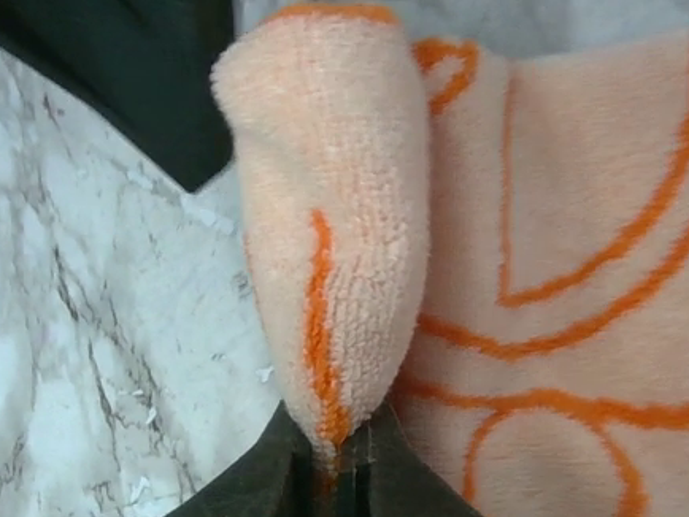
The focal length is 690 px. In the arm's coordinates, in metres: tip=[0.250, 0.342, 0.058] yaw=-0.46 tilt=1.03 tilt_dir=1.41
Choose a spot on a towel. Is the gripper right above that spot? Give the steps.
Towel: pixel (659, 254)
Going straight down, the gripper lands at: (395, 395)
Error right in the picture ≈ 0.064 m
Error up in the picture ≈ 0.031 m
Picture right, in the arm's axes = (cos(yaw), sin(yaw)) = (cos(-0.46), sin(-0.46)) = (0.896, -0.444)
Picture up, in the arm's axes = (-sin(yaw), cos(yaw)) = (0.444, 0.896)
Move = error right · picture right + error up · picture up = 0.064 · (0.896, -0.444) + 0.031 · (0.444, 0.896) = (0.071, -0.001) m
New position = tip + move = (0.250, 0.342) + (0.071, -0.001) = (0.321, 0.341) m
Distance to move = √(0.071² + (-0.001)²) = 0.071 m
Lined up (within 0.02 m)? 0.071 ≥ 0.02, so no
